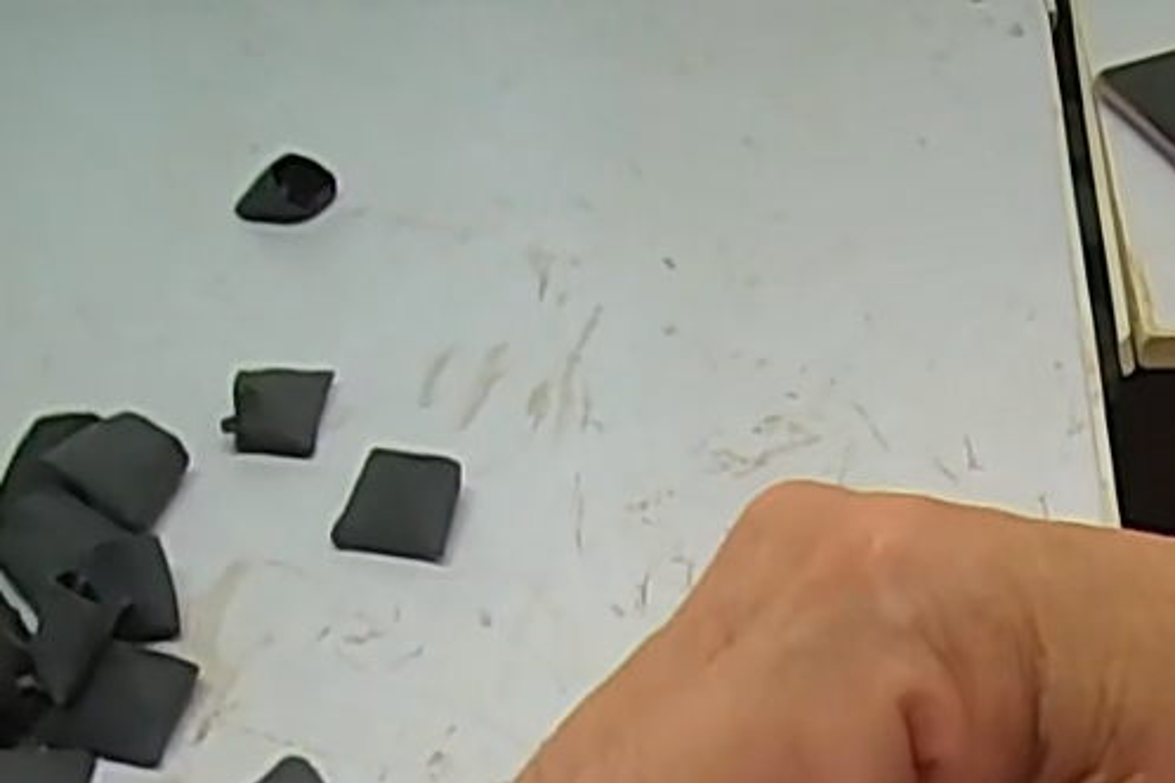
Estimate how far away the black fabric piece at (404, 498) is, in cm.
48.5
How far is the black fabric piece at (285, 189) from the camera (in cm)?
62.5
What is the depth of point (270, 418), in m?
0.52
